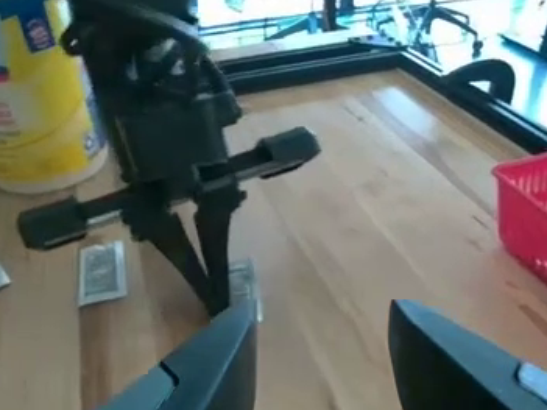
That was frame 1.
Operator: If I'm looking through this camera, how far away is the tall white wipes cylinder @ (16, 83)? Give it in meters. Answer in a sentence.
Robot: The depth at the tall white wipes cylinder @ (16, 83) is 0.395 m.
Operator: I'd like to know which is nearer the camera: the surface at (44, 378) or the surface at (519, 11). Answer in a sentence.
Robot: Of the surface at (44, 378) and the surface at (519, 11), the one in front from the camera's view is the surface at (44, 378).
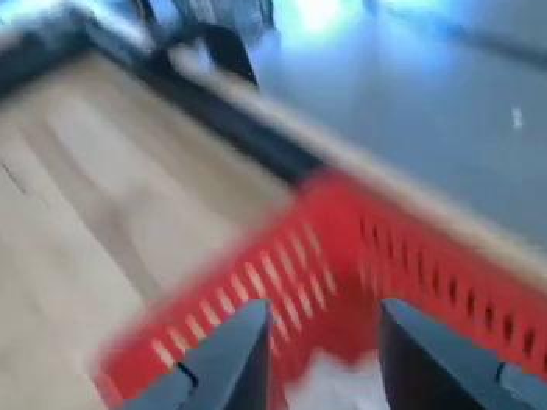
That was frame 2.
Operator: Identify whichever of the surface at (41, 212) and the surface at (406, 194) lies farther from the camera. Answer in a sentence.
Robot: Between the surface at (41, 212) and the surface at (406, 194), the more distant from the lens is the surface at (41, 212).
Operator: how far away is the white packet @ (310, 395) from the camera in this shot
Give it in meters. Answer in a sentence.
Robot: In camera coordinates, the white packet @ (310, 395) has a depth of 0.170 m.
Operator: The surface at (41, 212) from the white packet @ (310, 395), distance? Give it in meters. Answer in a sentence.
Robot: A string stretched from the surface at (41, 212) to the white packet @ (310, 395) would measure 0.209 m.
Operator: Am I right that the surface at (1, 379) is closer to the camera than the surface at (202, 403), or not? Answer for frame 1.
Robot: no
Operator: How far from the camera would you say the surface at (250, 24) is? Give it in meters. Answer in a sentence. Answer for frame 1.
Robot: The distance between the lens and the surface at (250, 24) is 3.467 m.
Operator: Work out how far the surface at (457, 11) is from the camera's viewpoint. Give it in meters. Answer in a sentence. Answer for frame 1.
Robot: From where the picture was taken, the surface at (457, 11) is about 3.286 m away.
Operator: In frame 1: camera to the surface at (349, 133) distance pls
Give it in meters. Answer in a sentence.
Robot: The camera is separated from the surface at (349, 133) by 0.515 m.
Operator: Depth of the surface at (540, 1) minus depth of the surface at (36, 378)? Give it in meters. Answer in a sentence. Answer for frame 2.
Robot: Along the depth axis, the surface at (540, 1) lies beyond the surface at (36, 378) by 1.328 m.
